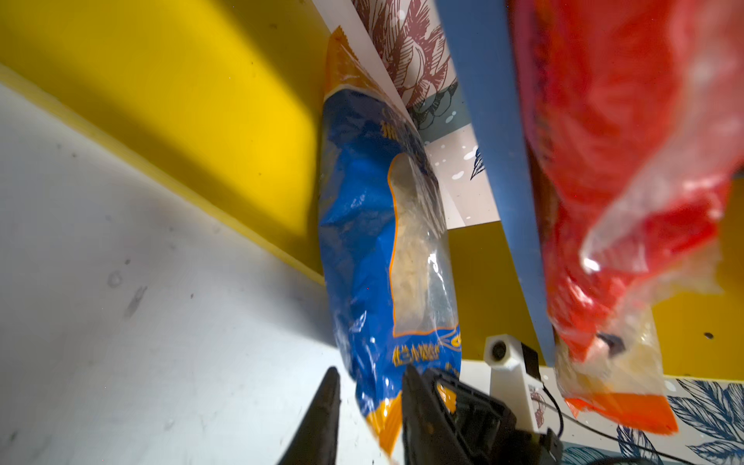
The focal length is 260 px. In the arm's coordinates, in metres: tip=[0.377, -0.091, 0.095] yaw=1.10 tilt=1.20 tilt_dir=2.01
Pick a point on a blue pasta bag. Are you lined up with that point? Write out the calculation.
Blue pasta bag: pixel (381, 228)
Where the gripper would land if lowered straight down: (231, 365)
Gap right in the picture ≈ 0.031 m
Gap up in the picture ≈ 0.066 m
Picture right, in the arm's axes = (cos(yaw), sin(yaw)) = (cos(1.10), sin(1.10)) = (0.454, 0.891)
Picture up, in the arm's axes = (-sin(yaw), cos(yaw)) = (-0.891, 0.454)
Move = gap right × picture right + gap up × picture up = 0.031 × (0.454, 0.891) + 0.066 × (-0.891, 0.454) = (-0.045, 0.058) m
Target = tip + move = (0.377, -0.091) + (-0.045, 0.058) = (0.332, -0.033) m
Distance to move = √((-0.045)² + 0.058²) = 0.073 m
Lined up (within 0.02 m)? 0.073 ≥ 0.02, so no
